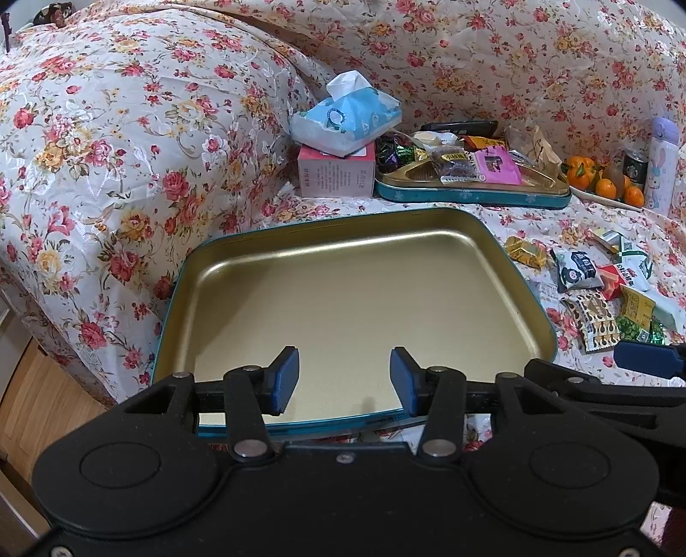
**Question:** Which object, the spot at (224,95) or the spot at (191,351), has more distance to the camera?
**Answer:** the spot at (224,95)

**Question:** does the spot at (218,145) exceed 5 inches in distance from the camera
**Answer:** yep

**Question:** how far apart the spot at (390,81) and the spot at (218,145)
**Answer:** about 13.2 inches

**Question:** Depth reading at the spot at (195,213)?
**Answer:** about 10.7 inches

